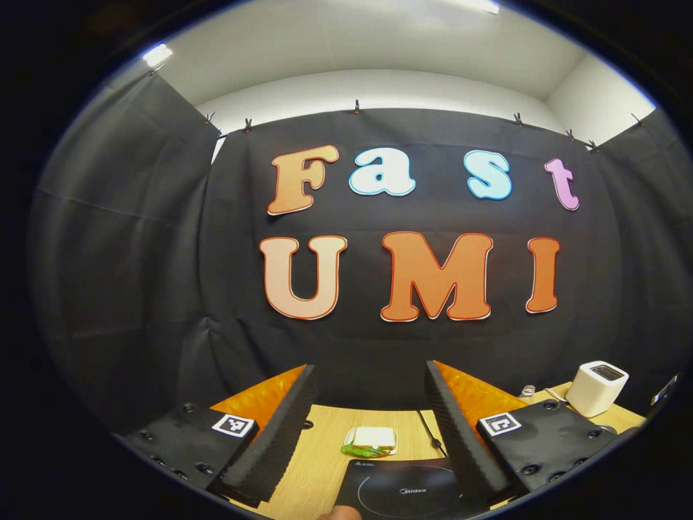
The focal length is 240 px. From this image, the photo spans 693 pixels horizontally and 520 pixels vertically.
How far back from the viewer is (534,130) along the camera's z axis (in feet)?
2.249

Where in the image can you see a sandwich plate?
(373, 439)

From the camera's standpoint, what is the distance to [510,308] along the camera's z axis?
64.5cm

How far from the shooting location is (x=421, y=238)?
733 millimetres

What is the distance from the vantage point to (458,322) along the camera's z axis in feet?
2.213

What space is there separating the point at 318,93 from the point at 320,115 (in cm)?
28.8

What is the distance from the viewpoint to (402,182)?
0.791 metres

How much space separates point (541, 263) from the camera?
63.3 cm

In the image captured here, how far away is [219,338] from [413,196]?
3.306 feet

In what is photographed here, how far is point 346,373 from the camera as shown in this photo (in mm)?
720

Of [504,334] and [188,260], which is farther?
[188,260]

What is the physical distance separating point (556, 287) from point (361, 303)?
772 millimetres

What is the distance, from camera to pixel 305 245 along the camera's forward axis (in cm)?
82.5

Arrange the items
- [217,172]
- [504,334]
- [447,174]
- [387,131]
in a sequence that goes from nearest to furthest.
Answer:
[504,334] < [447,174] < [387,131] < [217,172]

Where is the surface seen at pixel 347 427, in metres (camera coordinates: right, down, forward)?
(-0.011, 0.570, 0.519)

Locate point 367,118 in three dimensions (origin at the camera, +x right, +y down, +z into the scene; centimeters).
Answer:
(8.4, -75.4, 89.3)

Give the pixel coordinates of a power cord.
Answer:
[433, 440]

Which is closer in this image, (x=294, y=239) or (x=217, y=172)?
(x=294, y=239)

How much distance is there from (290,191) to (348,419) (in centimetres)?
97.5
